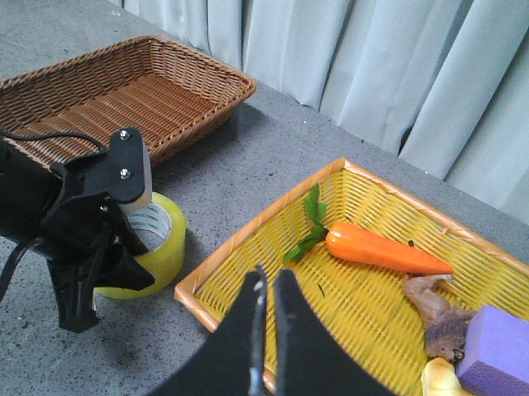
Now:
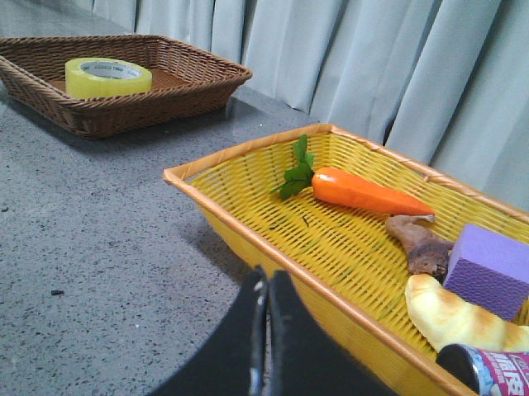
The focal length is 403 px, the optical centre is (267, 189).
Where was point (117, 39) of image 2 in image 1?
[106, 52]
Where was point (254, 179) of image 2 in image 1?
[267, 250]
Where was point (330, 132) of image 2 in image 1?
[343, 169]
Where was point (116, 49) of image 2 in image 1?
[106, 63]
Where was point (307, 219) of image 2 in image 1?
[322, 285]
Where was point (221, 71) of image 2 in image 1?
[222, 79]
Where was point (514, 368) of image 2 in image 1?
out of view
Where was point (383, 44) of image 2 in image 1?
[400, 53]
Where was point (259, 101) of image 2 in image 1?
[265, 100]
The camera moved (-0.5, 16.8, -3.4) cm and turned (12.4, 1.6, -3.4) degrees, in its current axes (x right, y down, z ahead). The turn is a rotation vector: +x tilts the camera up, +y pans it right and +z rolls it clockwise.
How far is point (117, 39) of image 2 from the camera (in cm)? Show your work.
In image 1: (106, 52)
Lens distortion: small
Corrected for the turn = (106, 52) rotated by (-12.4, -1.6, 3.4) degrees = (107, 134)
Disparity in y = 134 - 39 = 95 px
Pixels from centre = 134 - 189 = -55 px
Depth = (focal length * move down - pixels from centre * move ahead) / disparity = (403 * 16.8 - (-55) * (-3.4)) / 95 = (6770.4 - 187) / 95 = 6583.4 / 95 = 69.3 cm
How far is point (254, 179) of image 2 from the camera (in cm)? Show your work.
In image 1: (267, 250)
Lens distortion: small
Corrected for the turn = (267, 250) rotated by (-12.4, -1.6, 3.4) degrees = (249, 343)
Disparity in y = 343 - 179 = 164 px
Pixels from centre = 343 - 189 = 154 px
Depth = (focal length * move down - pixels from centre * move ahead) / disparity = (403 * 16.8 - 154 * (-3.4)) / 164 = (6770.4 - (-523.6)) / 164 = 7294 / 164 = 44.5 cm
